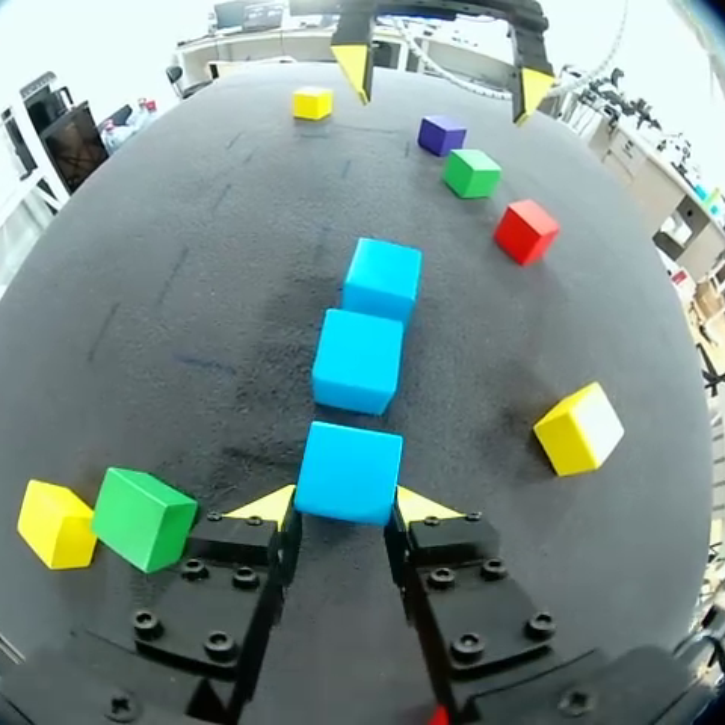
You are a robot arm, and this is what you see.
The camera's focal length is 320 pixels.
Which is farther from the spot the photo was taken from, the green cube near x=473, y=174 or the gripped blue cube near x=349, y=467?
the green cube
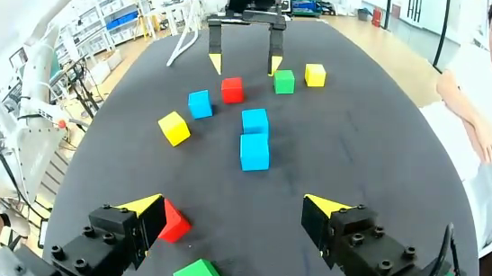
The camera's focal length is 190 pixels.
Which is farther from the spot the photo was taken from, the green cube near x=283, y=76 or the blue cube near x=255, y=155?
the green cube
